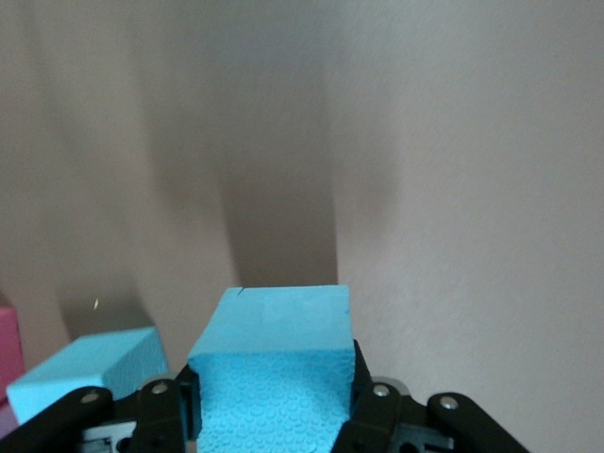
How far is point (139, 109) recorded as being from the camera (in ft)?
0.73

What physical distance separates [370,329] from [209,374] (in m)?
0.13

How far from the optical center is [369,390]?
116 millimetres

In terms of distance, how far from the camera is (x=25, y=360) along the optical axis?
268mm

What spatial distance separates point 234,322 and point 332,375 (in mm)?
45

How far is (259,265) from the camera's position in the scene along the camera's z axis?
23.1cm

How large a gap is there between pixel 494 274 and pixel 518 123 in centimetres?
8.6

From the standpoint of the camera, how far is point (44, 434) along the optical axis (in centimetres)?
9.1

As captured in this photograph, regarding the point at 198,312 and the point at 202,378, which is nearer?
the point at 202,378

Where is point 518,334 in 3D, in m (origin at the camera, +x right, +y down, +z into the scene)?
(0.128, 0.062, 0.217)

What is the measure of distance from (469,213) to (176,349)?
208mm

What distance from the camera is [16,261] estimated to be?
254mm

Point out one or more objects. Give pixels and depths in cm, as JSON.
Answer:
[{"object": "light blue block", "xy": [274, 348], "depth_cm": 12.3}]

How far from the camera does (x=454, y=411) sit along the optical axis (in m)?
0.10

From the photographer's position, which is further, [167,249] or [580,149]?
[167,249]

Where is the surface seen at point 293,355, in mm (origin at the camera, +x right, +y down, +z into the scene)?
(-4, 41, 120)

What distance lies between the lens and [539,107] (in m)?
0.19

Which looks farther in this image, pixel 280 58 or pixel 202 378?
pixel 280 58
